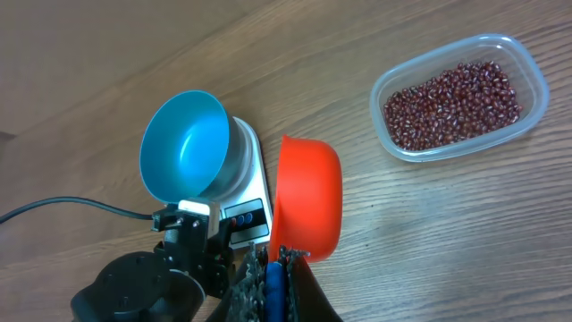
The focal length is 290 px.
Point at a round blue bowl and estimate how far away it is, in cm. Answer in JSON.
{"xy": [191, 144], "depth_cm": 48.7}
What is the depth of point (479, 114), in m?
0.313
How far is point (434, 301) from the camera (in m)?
0.328
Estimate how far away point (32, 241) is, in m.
0.691
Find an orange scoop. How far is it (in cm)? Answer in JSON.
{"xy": [307, 223], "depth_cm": 11.3}
